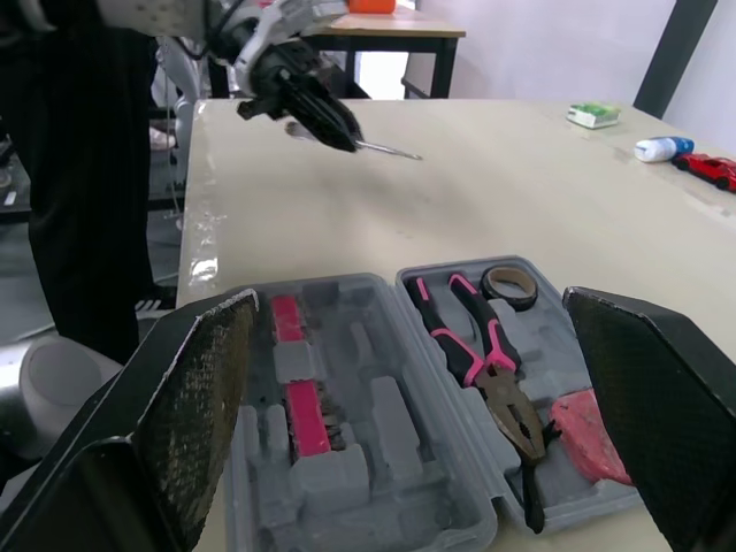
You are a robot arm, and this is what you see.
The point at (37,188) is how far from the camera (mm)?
828 mm

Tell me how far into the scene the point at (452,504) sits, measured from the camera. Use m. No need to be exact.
0.22 m

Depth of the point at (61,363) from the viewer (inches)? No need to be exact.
15 in

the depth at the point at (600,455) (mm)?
229 mm

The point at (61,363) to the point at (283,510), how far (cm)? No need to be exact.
28 cm

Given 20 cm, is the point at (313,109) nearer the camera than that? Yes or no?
no

